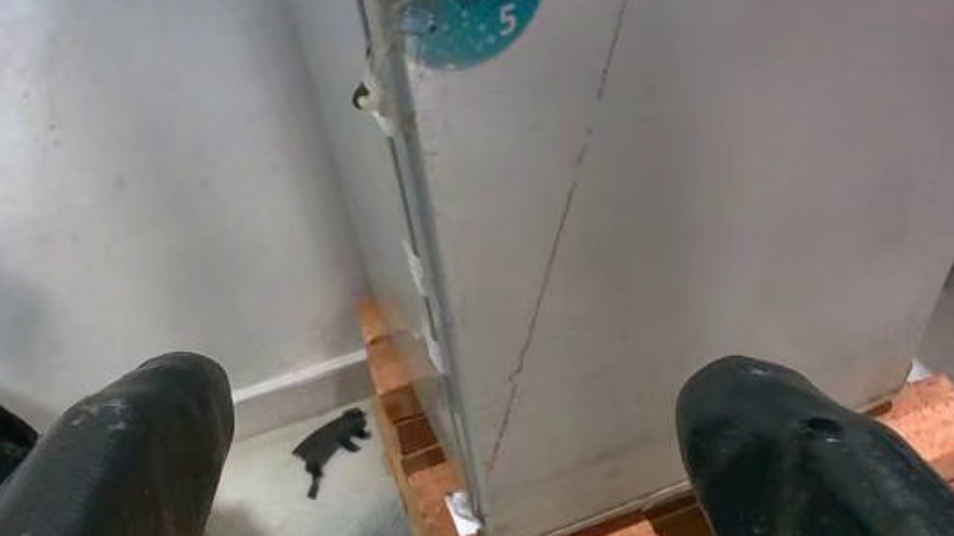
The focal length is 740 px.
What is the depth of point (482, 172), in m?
0.408
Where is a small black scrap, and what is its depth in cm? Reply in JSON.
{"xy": [341, 432], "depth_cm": 107.9}
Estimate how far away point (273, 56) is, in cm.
82.1
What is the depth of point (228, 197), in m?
0.896
